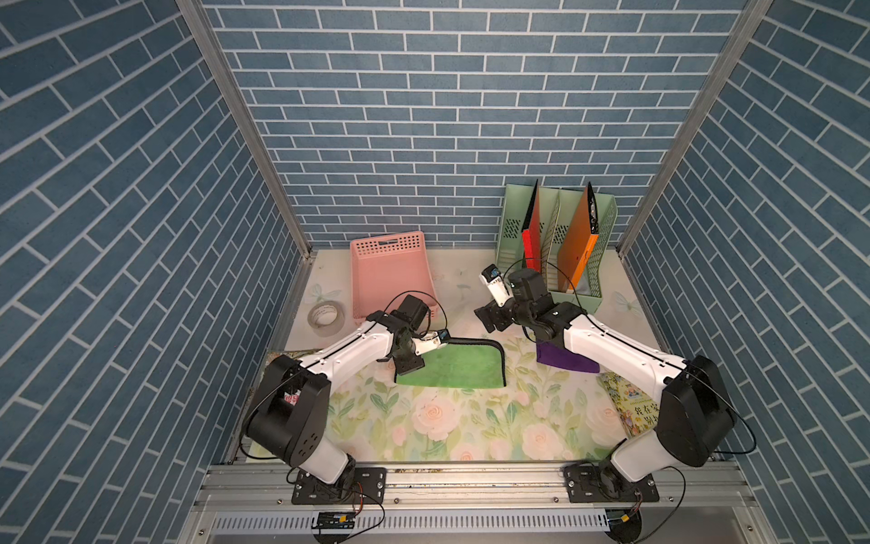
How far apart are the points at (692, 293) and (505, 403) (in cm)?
59.6
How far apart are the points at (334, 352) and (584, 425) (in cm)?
66.2
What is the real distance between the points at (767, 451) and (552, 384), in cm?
45.1
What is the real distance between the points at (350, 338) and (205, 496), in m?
0.560
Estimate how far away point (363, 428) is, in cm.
83.3
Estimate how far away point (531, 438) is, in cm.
82.1
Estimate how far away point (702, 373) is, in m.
0.455
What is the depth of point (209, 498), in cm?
73.6
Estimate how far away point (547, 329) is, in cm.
61.6
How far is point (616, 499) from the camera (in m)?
0.678
